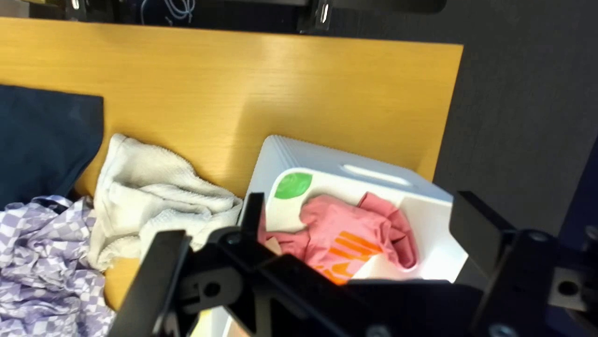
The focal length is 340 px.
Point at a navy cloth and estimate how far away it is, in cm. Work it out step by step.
Location: (53, 120)
Edge pixels: (51, 91), (51, 194)
Size in the image = 194 - 91 = 103 px
True size ≈ 13.8 cm
Distance = focal length * true size / size in the image = 340 * 13.8 / 103 = 45.6 cm
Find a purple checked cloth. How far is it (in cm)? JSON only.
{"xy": [53, 305], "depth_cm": 47.2}
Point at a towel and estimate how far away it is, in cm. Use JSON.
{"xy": [154, 199], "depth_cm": 46.1}
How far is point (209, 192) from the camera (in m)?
0.499
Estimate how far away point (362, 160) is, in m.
0.502
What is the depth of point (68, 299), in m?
0.493
